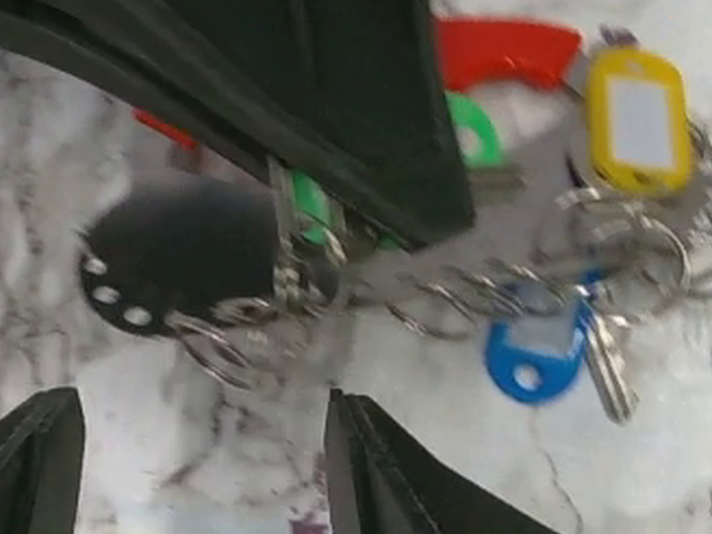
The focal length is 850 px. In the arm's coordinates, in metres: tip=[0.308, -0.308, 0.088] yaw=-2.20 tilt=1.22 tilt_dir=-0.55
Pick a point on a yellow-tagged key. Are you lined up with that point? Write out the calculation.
Yellow-tagged key: pixel (637, 107)
Going straight down, the gripper lands at: (271, 470)
Gap right in the image ≈ 0.094 m
Gap up in the image ≈ 0.085 m
Image right, in the arm's axes = (cos(yaw), sin(yaw)) = (cos(-2.20), sin(-2.20)) = (-0.589, -0.808)
Image up, in the arm's axes = (-sin(yaw), cos(yaw)) = (0.808, -0.589)
Move = gap right · image right + gap up · image up = 0.094 · (-0.589, -0.808) + 0.085 · (0.808, -0.589) = (0.013, -0.126) m
Goal = tip + move = (0.308, -0.308) + (0.013, -0.126) = (0.321, -0.434) m
Distance to move = √(0.013² + (-0.126)²) = 0.127 m
Lined up (within 0.02 m)? 0.127 ≥ 0.02, so no
